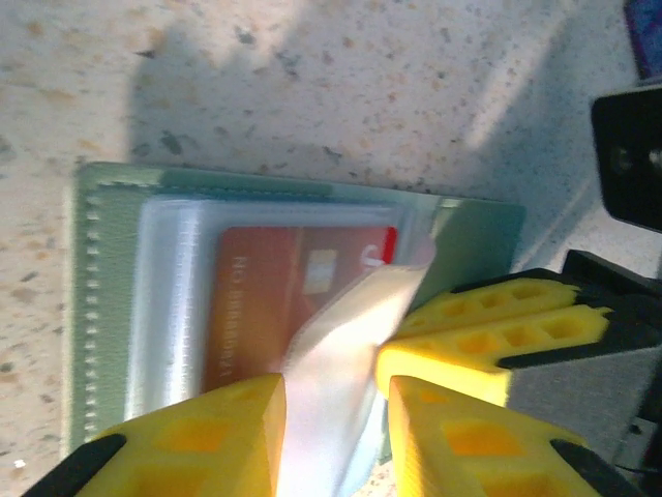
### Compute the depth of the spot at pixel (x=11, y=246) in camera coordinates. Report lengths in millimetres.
68 millimetres

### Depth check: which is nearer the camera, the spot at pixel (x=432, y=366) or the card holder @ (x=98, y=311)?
The card holder @ (x=98, y=311)

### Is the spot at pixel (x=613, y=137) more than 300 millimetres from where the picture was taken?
No

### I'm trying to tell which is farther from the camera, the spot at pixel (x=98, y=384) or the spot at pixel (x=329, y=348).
The spot at pixel (x=329, y=348)

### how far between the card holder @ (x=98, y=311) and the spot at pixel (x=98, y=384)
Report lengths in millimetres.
17 millimetres

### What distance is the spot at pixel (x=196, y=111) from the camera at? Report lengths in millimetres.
80 millimetres

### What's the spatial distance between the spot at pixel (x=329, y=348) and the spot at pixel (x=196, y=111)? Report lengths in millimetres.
67 millimetres

